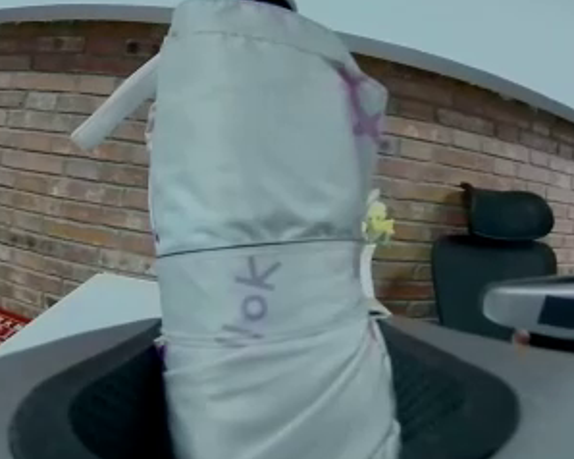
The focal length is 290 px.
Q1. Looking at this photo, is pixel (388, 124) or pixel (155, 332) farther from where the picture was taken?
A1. Pixel (388, 124)

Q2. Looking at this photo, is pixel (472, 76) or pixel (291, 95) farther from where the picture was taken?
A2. Pixel (472, 76)

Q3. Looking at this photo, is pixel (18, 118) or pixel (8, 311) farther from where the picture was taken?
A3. Pixel (8, 311)

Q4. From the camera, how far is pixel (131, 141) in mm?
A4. About 679 mm

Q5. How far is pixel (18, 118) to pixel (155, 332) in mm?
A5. About 977 mm

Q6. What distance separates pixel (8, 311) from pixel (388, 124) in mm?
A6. About 1320 mm

